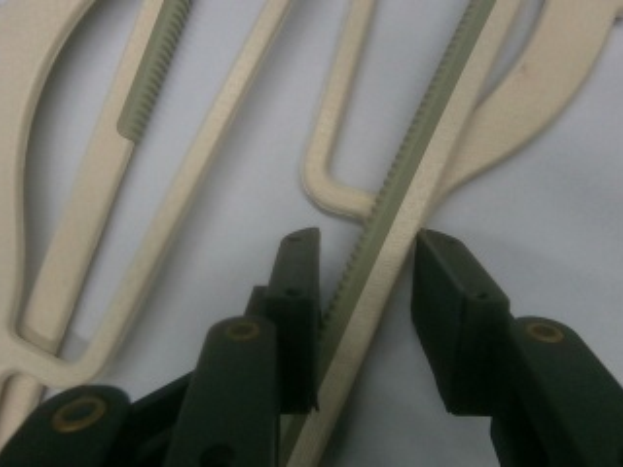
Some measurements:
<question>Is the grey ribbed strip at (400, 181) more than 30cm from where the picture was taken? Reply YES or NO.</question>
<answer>NO.</answer>
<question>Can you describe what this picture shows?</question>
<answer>A dark gripper's jaws are around a beige, bar-like piece with a grey-green ribbed strip, with similar curved beige pieces lying nearby on a pale surface.</answer>
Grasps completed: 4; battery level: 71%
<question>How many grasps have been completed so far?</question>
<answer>4 grasps</answer>
